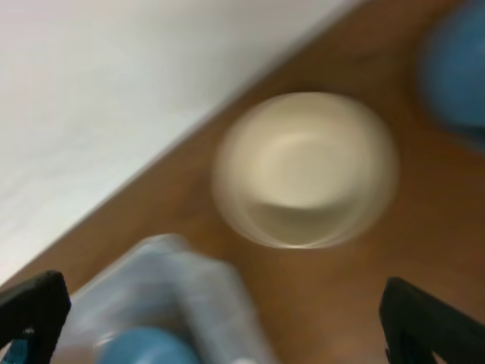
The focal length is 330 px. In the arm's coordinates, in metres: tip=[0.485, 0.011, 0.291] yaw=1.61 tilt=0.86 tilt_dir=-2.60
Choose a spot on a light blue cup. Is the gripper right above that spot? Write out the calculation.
Light blue cup: at (483, 65)
Spot straight below the gripper: (356, 287)
Error right in the picture ≈ 0.147 m
Error up in the picture ≈ 0.219 m
Picture right, in the arm's axes = (cos(yaw), sin(yaw)) = (cos(1.61), sin(1.61)) = (-0.039, 0.999)
Picture up, in the arm's axes = (-sin(yaw), cos(yaw)) = (-0.999, -0.039)
Move = error right × picture right + error up × picture up = 0.147 × (-0.039, 0.999) + 0.219 × (-0.999, -0.039) = (-0.225, 0.138) m
Target = tip + move = (0.485, 0.011) + (-0.225, 0.138) = (0.260, 0.149) m
Length of the move = √((-0.225)² + 0.138²) = 0.264 m
Lined up (within 0.02 m)? 0.264 ≥ 0.02, so no
